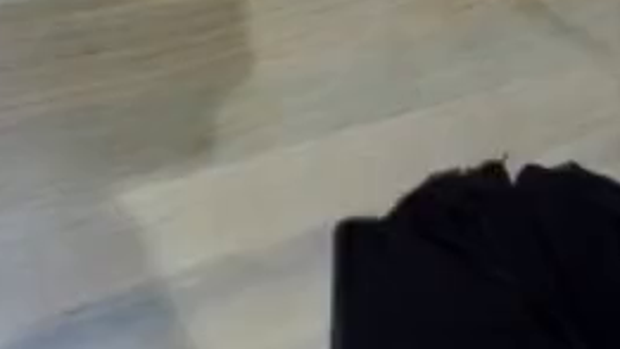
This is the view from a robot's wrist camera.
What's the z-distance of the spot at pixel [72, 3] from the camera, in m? 0.354 m
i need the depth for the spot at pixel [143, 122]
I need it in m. 0.381 m
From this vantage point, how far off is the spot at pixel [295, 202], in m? 0.429 m
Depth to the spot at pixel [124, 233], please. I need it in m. 0.392 m
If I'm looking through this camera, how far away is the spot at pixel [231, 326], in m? 0.431 m
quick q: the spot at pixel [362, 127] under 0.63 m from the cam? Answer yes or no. Yes
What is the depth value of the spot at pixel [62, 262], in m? 0.383 m
